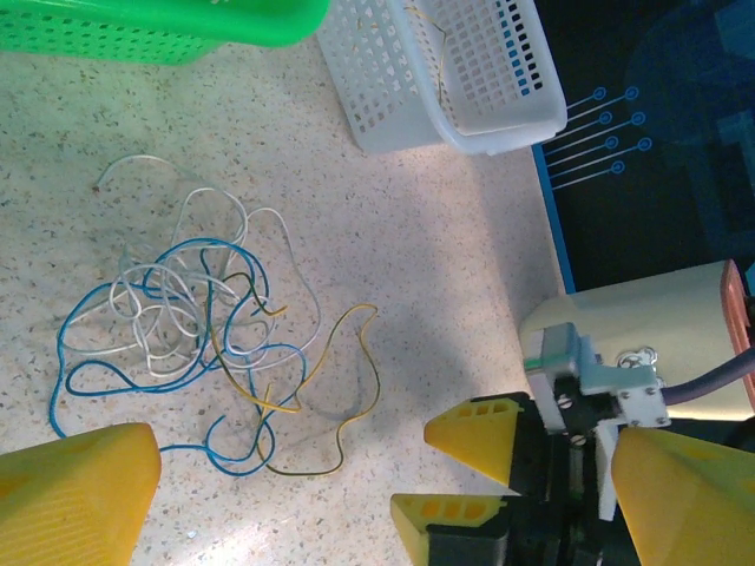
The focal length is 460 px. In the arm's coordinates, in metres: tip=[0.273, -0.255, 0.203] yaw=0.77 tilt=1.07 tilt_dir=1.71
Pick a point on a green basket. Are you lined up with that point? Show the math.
Green basket: at (240, 20)
Where the gripper would land if lowered vertically: (97, 436)
Gap right in the picture ≈ -0.001 m
Gap up in the picture ≈ 0.181 m
Picture right, in the arm's axes = (cos(yaw), sin(yaw)) = (cos(0.77), sin(0.77)) = (0.718, 0.696)
Picture up, in the arm's axes = (-sin(yaw), cos(yaw)) = (-0.696, 0.718)
Move = gap right × picture right + gap up × picture up = -0.001 × (0.718, 0.696) + 0.181 × (-0.696, 0.718) = (-0.127, 0.129) m
Goal = tip + move = (0.273, -0.255) + (-0.127, 0.129) = (0.146, -0.126) m
Distance to move = √((-0.127)² + 0.129²) = 0.181 m
Lined up (within 0.02 m)? 0.181 ≥ 0.02, so no
